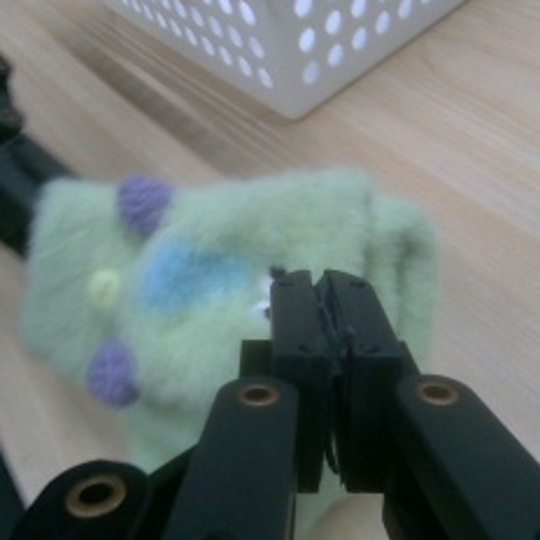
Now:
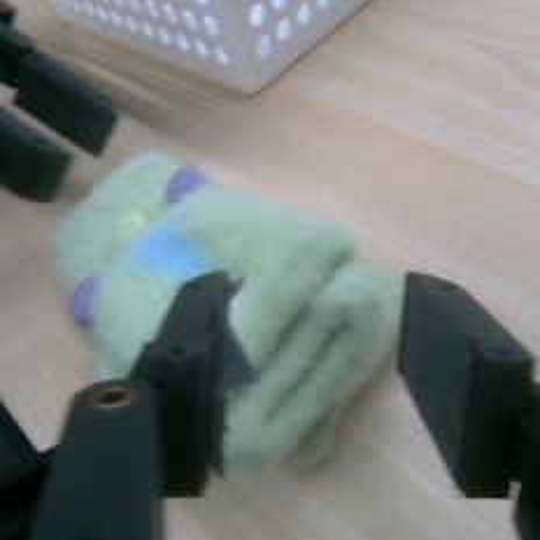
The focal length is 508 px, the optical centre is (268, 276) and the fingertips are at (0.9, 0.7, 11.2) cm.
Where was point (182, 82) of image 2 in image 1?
[223, 97]
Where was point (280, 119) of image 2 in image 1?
[320, 153]
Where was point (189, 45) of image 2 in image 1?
[233, 61]
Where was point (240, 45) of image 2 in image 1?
[286, 70]
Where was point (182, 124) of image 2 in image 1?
[216, 145]
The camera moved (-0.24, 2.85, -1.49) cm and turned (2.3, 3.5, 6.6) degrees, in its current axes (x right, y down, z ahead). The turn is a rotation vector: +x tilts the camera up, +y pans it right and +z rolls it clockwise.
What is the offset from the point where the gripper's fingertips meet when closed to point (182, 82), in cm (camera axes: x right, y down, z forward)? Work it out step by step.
Same point in image 1: (223, 97)
Lens distortion: small
Without the rotation = (223, 97) rotated by (-2.3, -3.5, -6.6) degrees = (173, 126)
Disparity in y = 126 - 82 = 44 px
Pixels from centre = 126 - 276 = -150 px
Depth = (focal length * move down - pixels from centre * move ahead) / disparity = (508 * 2.85 - (-150) * (-1.49)) / 44 = (1447.8 - 223.5) / 44 = 1224.3 / 44 = 27.8 cm
Right of the camera = (x - centre x) * depth / focal length = (182 - 268) * 27.8 / 508 = -4.7 cm
Down from the camera = (y - centre y) * depth / focal length = (82 - 276) * 27.8 / 508 = -10.6 cm
Offset = (right, down, depth) - fingertips = (-4.7, -10.6, 27.8) - (0.9, 0.7, 11.2) = (-5.6, -11.3, 16.6) cm
Between the fingers? no
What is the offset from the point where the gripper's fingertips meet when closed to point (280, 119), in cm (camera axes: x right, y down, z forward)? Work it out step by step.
Same point in image 1: (320, 153)
Lens distortion: small
Without the rotation = (320, 153) rotated by (-2.3, -3.5, -6.6) degrees = (275, 171)
Disparity in y = 171 - 119 = 52 px
Pixels from centre = 171 - 276 = -105 px
Depth = (focal length * move down - pixels from centre * move ahead) / disparity = (508 * 2.85 - (-105) * (-1.49)) / 52 = (1447.8 - 156.45) / 52 = 1291.35 / 52 = 24.8 cm
Right of the camera = (x - centre x) * depth / focal length = (280 - 268) * 24.8 / 508 = 0.6 cm
Down from the camera = (y - centre y) * depth / focal length = (119 - 276) * 24.8 / 508 = -7.7 cm
Offset = (right, down, depth) - fingertips = (0.6, -7.7, 24.8) - (0.9, 0.7, 11.2) = (-0.3, -8.4, 13.6) cm
Between the fingers? no
